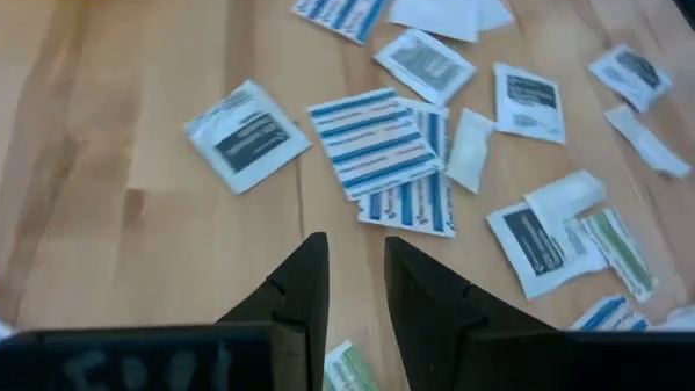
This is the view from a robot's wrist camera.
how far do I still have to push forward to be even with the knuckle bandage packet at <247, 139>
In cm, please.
10.4 cm from the fingertips.
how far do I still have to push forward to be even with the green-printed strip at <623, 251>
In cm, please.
9.4 cm from the fingertips.
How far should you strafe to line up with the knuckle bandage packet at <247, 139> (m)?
0.054 m left or so.
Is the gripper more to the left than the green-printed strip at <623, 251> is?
yes
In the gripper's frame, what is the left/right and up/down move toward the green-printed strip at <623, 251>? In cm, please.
Go 16.2 cm right and 5.4 cm down.
